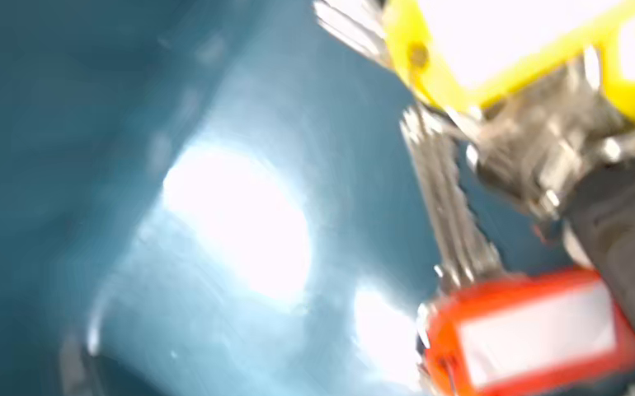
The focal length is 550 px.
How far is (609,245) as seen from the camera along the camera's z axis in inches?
3.61

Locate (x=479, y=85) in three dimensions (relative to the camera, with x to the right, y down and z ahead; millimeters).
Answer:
(26, -16, 86)

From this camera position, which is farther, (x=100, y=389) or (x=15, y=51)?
(x=100, y=389)

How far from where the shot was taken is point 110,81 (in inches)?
3.41

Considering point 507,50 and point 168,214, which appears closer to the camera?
point 507,50

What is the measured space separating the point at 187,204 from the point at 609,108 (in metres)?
0.078

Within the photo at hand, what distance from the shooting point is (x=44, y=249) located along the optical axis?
9.9cm

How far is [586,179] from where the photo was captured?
9.1cm

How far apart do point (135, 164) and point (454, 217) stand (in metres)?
0.058

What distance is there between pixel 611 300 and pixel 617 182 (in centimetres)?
2.4

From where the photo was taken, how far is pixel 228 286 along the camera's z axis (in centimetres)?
11.7

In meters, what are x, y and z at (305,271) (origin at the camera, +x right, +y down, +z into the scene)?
(-0.002, 0.014, 0.113)

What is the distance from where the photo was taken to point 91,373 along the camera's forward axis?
0.411ft

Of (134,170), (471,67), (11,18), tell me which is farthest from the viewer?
(134,170)

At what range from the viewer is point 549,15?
0.266 feet

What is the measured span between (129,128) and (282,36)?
0.029m

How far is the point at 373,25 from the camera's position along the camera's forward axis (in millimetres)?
97

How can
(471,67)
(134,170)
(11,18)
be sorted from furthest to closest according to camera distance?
(134,170), (471,67), (11,18)

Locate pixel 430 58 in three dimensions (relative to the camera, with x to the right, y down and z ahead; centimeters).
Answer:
(1.8, -2.0, 9.0)

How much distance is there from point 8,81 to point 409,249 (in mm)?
68

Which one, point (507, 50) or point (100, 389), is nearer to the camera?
point (507, 50)

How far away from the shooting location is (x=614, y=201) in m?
0.090

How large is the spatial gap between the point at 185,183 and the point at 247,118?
1.7 cm
